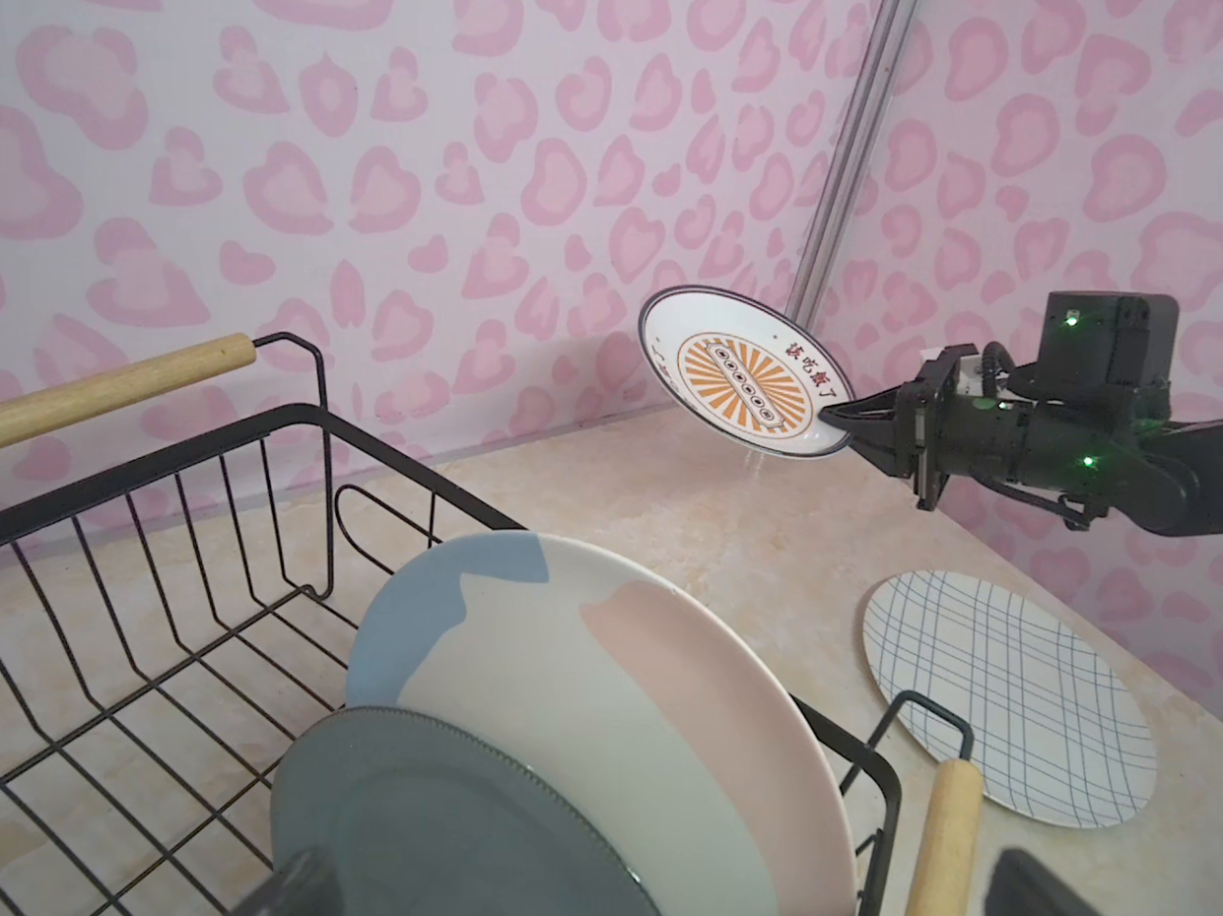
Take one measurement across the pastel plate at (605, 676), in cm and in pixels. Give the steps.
Actual size ≈ 22.1 cm
Edges: (409, 564), (855, 908)
Apparent size = sqrt((855 - 409)^2 + (908 - 564)^2) = 563 px
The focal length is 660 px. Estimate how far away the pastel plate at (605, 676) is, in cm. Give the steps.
Distance = focal length * actual size / apparent size = 660 * 22.1 / 563 = 25.9 cm
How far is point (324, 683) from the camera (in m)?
0.463
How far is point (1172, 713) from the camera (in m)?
0.615
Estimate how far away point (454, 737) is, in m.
0.222
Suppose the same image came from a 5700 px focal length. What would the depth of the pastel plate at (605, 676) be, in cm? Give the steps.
Distance = focal length * actual size / apparent size = 5700 * 22.1 / 563 = 223.7 cm
